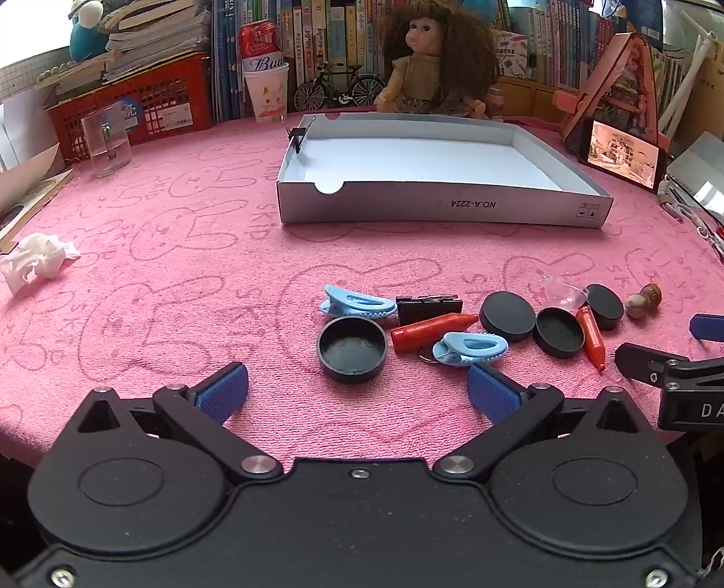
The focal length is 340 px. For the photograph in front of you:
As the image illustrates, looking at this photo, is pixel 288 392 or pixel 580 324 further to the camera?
pixel 580 324

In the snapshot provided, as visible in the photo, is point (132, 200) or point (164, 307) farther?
point (132, 200)

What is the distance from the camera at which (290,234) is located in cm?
24.7

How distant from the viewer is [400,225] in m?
0.254

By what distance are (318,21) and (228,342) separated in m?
0.598

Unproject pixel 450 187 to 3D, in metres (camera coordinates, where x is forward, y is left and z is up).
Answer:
(0.238, -0.068, 0.072)

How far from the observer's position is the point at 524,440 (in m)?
0.067

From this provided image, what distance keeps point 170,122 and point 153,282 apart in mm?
476

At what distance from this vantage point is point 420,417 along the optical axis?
143 mm

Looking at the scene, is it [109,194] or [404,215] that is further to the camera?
[109,194]

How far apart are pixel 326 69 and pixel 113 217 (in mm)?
460

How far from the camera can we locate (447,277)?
0.212m

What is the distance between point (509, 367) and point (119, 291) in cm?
25.9

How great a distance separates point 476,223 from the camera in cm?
26.0

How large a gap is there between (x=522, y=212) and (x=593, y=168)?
302 millimetres

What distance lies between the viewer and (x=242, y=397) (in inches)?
5.50

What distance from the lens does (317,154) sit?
36.4cm

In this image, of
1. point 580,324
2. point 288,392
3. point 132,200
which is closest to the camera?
point 288,392

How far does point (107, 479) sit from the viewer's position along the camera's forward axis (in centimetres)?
4.1

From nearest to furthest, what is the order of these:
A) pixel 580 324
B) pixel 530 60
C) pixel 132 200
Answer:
pixel 580 324
pixel 132 200
pixel 530 60

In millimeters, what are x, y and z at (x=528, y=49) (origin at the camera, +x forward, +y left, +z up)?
(496, -340, 475)

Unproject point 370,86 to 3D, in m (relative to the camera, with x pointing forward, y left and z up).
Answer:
(0.550, -0.019, 0.368)

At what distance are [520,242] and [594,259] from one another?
7.2 cm
